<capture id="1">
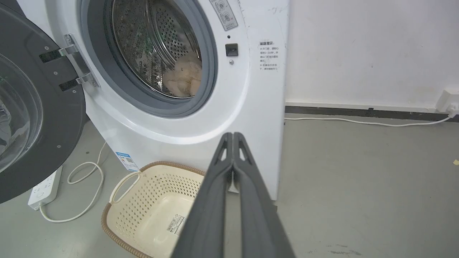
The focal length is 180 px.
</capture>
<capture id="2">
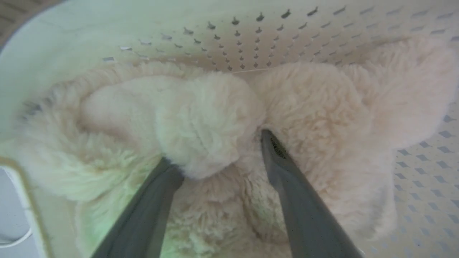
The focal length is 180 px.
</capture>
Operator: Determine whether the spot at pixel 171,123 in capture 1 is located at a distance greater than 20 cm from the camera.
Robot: Yes.
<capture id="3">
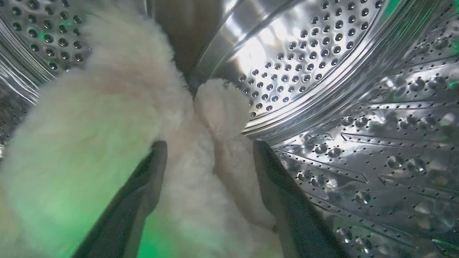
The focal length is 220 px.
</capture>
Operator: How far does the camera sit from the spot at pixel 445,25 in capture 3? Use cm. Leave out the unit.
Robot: 24
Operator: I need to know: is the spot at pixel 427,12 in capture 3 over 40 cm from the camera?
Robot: No.
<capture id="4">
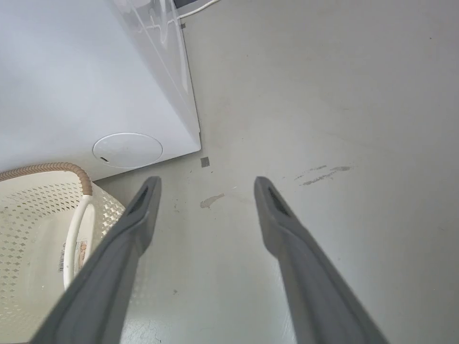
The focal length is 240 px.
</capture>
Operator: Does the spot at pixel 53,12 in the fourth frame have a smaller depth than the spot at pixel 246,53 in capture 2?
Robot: No.
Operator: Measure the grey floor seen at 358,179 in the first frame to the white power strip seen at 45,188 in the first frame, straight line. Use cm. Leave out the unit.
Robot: 120
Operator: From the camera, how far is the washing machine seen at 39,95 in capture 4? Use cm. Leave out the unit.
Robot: 24
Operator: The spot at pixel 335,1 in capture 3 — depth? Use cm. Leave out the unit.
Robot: 26
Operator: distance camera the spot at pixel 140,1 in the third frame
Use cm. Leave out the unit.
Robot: 21
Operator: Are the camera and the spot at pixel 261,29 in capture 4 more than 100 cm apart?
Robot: No.
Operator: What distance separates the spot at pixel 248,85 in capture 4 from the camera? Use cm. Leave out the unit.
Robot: 50
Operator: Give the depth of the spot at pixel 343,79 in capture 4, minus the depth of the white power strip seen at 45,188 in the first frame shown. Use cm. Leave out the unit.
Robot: -22
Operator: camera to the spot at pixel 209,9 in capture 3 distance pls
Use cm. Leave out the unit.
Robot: 24
